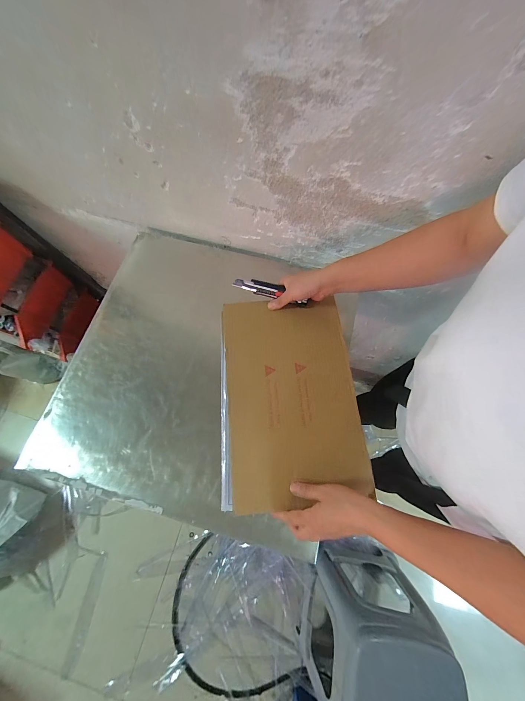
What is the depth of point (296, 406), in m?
0.492
